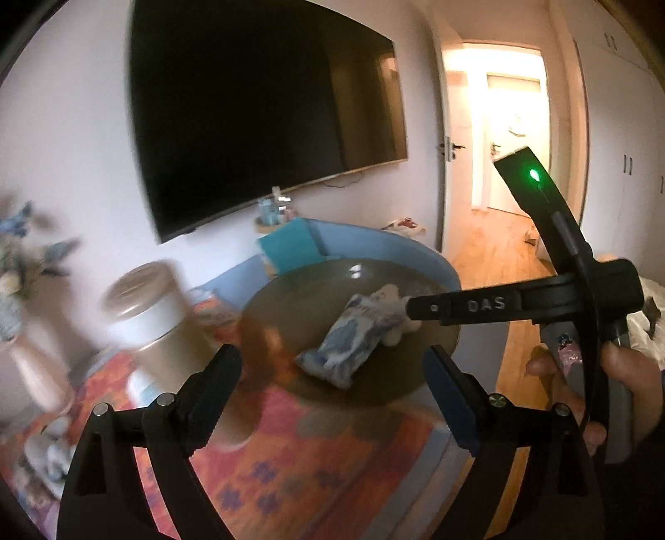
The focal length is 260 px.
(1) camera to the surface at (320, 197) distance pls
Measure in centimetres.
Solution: Roughly 75.7 centimetres from the viewpoint.
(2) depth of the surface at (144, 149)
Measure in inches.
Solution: 11.1 inches, roughly.
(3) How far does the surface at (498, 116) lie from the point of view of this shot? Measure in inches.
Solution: Its depth is about 86.6 inches.
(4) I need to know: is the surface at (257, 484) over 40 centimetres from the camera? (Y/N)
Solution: N.
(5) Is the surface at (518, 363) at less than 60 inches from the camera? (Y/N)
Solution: Y.
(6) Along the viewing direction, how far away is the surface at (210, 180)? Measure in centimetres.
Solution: About 38.7 centimetres.
